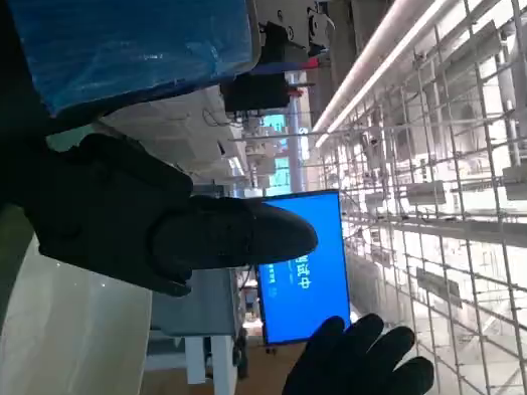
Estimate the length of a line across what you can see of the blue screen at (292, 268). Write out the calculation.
True span ≈ 31.5 cm
Edge pixels: (258, 271), (345, 264)
Span in pixels = sqrt((345 - 258)^2 + (271 - 264)^2) = 87 px
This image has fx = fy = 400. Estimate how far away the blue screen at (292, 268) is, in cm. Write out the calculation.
Depth = focal length * true span / span in pixels = 400 * 31.5 / 87 = 144.8 cm
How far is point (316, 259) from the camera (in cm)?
142.0
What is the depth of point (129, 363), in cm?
38.9
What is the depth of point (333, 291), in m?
1.41
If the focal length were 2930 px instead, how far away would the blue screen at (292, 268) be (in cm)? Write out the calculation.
Depth = focal length * true span / span in pixels = 2930 * 31.5 / 87 = 1060.9 cm
